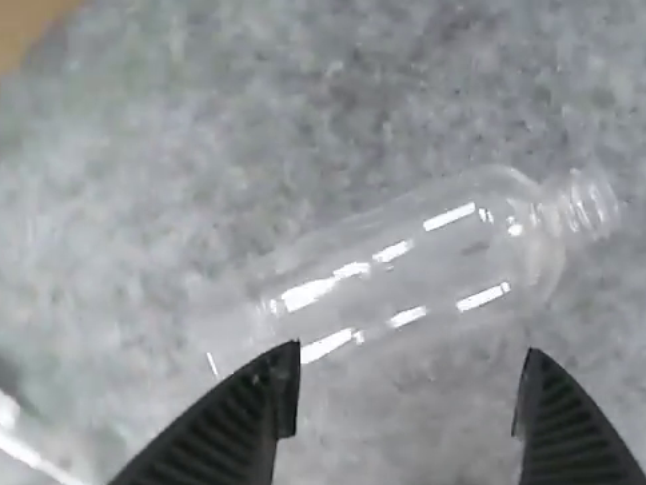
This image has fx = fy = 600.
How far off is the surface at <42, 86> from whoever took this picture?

In camera coordinates, the surface at <42, 86> has a depth of 19.1 centimetres.

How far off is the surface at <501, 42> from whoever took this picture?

In camera coordinates, the surface at <501, 42> has a depth of 16.4 centimetres.

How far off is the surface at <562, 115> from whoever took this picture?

In camera coordinates, the surface at <562, 115> has a depth of 16.7 centimetres.

